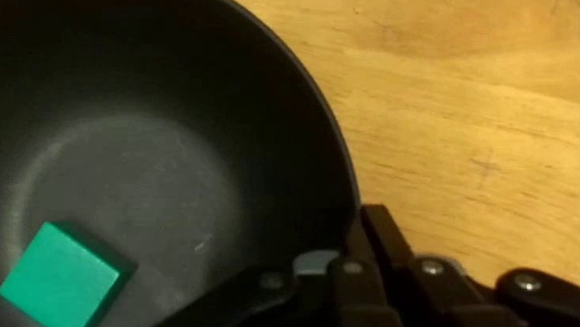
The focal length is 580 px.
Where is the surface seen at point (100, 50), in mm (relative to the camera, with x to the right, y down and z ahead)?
(-64, -39, 193)

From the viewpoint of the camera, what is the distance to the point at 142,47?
19.2 centimetres

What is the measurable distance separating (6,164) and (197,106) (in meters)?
0.07

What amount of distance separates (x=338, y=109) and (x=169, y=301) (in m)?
0.10

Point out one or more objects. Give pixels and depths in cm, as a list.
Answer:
- green cube (60, 282): 20.1 cm

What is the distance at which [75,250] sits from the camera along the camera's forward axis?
20.2cm

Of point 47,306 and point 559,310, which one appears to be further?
point 47,306

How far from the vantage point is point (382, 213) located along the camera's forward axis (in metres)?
0.16

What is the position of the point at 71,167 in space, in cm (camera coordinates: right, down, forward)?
(-8.4, 0.1, 21.6)

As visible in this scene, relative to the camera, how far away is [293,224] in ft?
0.64

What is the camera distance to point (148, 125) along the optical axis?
0.714 ft

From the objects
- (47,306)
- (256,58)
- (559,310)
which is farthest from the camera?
(47,306)

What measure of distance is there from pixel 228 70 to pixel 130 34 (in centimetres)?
3.5

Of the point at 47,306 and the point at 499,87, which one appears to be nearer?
the point at 47,306

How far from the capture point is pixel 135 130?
21.8cm

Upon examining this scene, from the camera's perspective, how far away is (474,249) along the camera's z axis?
25.0 centimetres

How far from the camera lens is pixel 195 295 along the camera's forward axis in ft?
0.72

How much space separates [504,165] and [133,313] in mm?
166
